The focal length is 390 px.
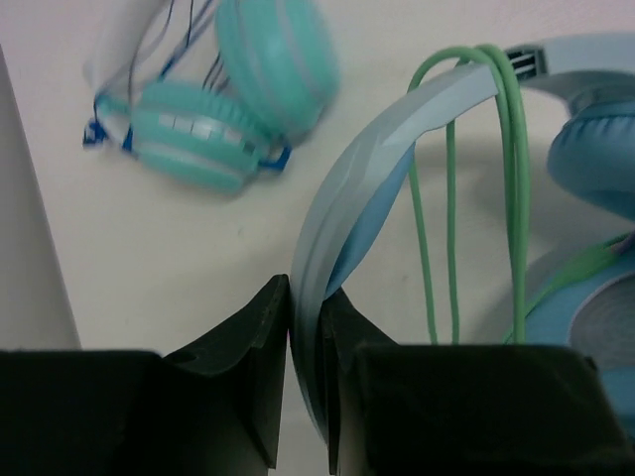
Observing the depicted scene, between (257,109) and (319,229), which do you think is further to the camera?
(257,109)

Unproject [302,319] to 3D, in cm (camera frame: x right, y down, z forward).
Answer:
(-0.5, 2.3, 11.7)

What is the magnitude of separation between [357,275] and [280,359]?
0.16m

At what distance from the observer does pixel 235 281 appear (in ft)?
0.96

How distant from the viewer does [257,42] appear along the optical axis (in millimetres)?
200

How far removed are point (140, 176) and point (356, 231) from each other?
258mm

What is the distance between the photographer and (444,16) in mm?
243

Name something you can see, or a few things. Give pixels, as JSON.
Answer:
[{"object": "oval padded cup", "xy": [595, 160]}, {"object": "thin green cable", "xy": [511, 178]}]

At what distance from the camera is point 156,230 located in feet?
1.02

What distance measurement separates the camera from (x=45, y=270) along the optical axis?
1.264 feet

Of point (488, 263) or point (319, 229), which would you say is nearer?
point (319, 229)

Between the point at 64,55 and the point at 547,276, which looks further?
the point at 64,55

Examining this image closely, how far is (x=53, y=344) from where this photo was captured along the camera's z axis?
38.7cm

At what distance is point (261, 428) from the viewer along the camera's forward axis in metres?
0.08

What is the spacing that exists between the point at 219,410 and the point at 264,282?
0.777ft

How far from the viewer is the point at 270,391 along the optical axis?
91mm

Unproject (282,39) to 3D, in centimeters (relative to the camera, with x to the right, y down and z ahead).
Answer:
(-2.0, -10.6, 20.1)

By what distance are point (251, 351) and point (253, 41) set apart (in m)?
0.18
